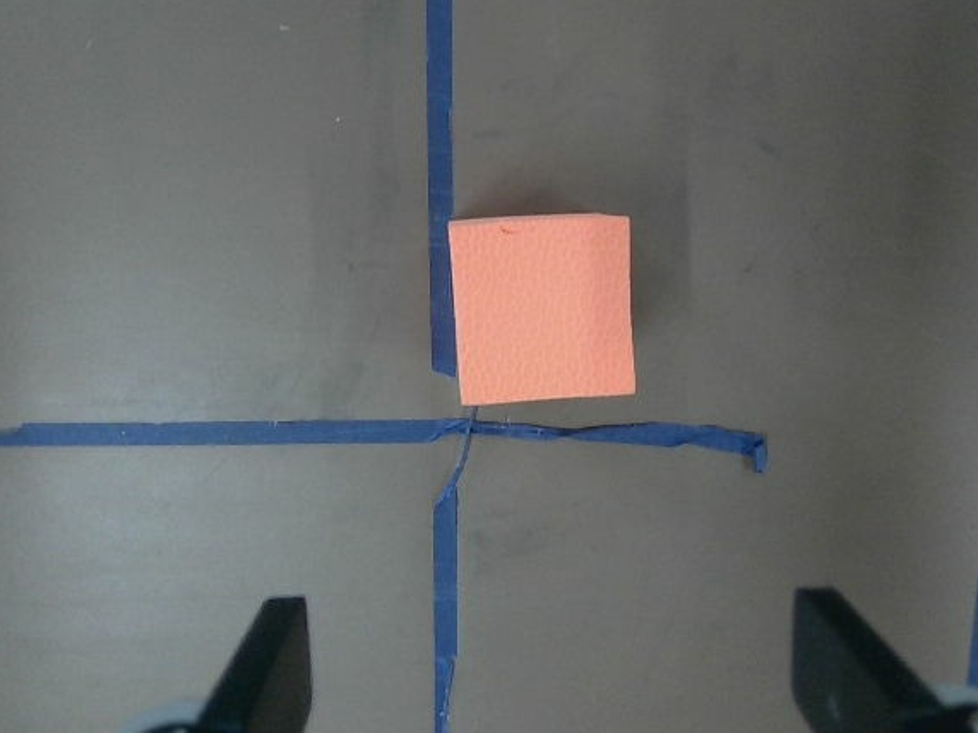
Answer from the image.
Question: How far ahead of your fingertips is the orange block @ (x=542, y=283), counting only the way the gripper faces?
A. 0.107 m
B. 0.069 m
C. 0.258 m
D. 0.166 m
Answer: A.

